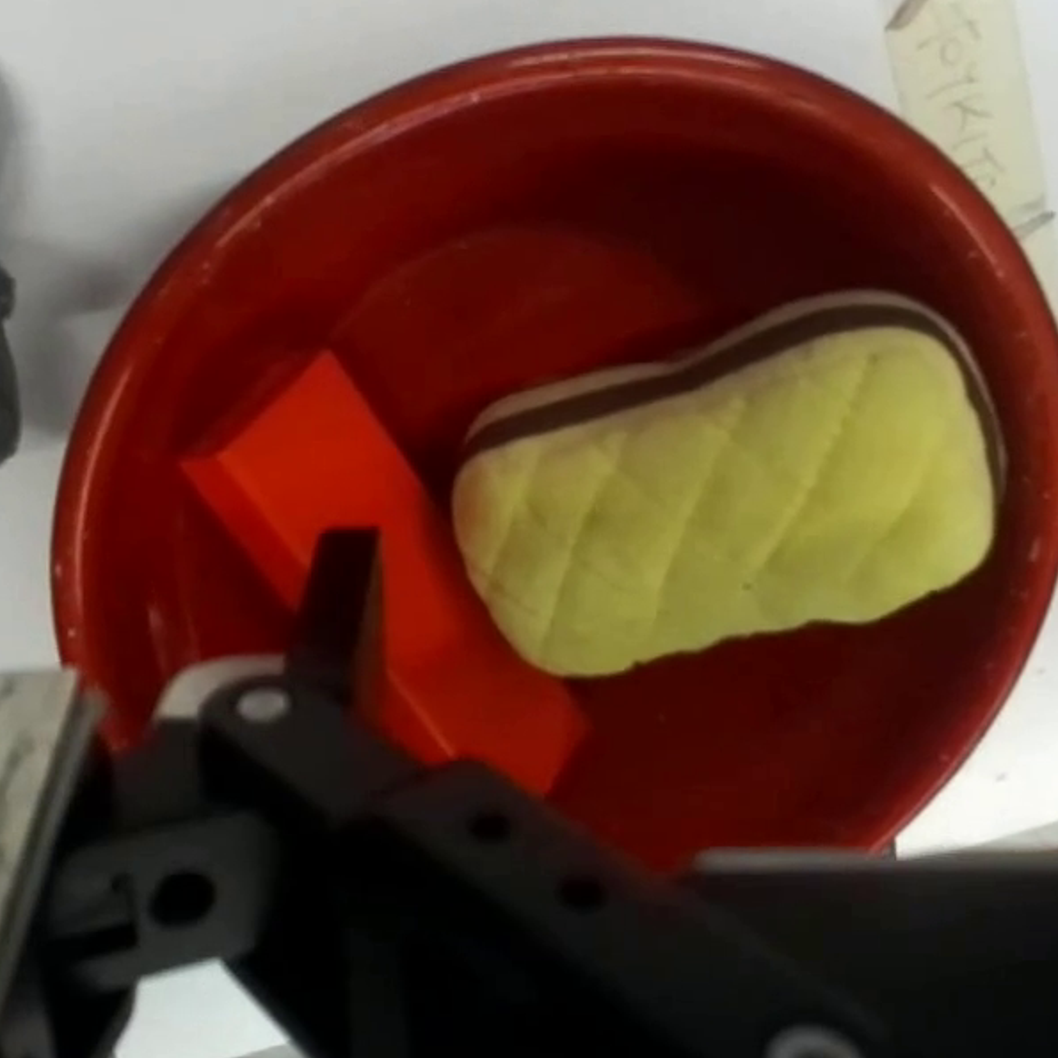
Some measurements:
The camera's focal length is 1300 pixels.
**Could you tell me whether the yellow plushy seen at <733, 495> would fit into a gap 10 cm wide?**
yep

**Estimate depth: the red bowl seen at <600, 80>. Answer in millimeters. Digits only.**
176

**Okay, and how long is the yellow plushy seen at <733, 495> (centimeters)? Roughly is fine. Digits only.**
9

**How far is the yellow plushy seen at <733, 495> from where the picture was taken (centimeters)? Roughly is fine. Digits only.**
20

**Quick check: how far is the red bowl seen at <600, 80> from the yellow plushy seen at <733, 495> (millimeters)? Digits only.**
64

